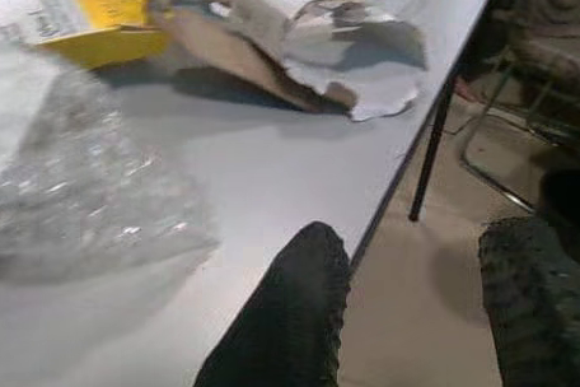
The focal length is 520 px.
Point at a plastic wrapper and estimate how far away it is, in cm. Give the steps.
Pixel: (87, 203)
Opposite edges: (85, 274), (98, 80)
Apparent span = √((98 − 85)² + (274 − 80)²) = 194 px
Real span ≈ 7.0 cm
Depth = focal length × real span ÷ apparent span = 520 × 7.0 ÷ 194 = 18.8 cm
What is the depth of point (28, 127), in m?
0.163
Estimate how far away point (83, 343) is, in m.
0.159
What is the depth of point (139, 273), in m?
0.180
